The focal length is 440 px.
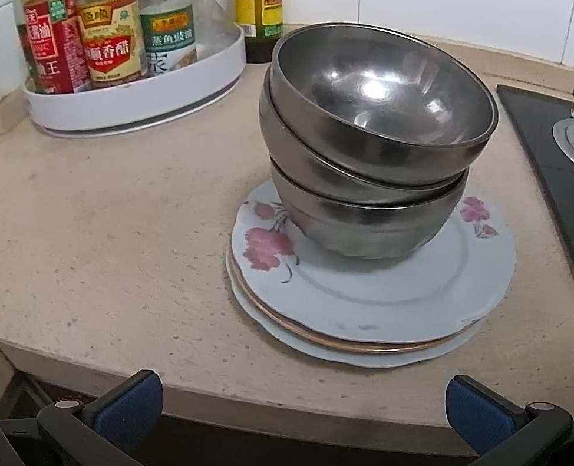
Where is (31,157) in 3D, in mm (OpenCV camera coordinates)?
(-298, -95, 459)

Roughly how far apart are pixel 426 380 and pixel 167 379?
0.148 metres

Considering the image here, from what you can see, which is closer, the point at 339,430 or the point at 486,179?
the point at 339,430

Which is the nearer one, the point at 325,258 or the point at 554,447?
the point at 554,447

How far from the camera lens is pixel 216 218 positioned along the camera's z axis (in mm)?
349

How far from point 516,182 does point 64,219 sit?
0.414 meters

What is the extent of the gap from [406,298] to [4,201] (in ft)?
1.296

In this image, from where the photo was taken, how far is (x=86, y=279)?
30.4 cm

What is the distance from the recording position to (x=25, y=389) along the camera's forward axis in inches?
11.49

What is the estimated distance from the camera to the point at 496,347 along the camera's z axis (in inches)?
9.59

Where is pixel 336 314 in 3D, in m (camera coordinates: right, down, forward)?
(0.027, 0.044, 0.240)

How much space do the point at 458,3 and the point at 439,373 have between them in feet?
1.905

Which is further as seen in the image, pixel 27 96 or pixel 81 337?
pixel 27 96

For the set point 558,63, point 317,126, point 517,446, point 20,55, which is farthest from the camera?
point 558,63

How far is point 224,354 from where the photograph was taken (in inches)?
9.89

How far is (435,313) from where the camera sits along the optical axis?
23.6 centimetres

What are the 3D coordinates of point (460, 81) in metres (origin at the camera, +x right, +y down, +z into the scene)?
(0.100, -0.092, 0.239)

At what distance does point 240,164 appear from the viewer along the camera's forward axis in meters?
0.411

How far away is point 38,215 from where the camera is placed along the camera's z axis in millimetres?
370

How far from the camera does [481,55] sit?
0.611 meters

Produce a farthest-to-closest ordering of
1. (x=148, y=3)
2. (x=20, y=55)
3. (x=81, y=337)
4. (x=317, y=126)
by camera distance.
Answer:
1. (x=20, y=55)
2. (x=148, y=3)
3. (x=81, y=337)
4. (x=317, y=126)

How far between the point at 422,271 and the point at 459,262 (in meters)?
0.027

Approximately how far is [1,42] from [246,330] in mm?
540
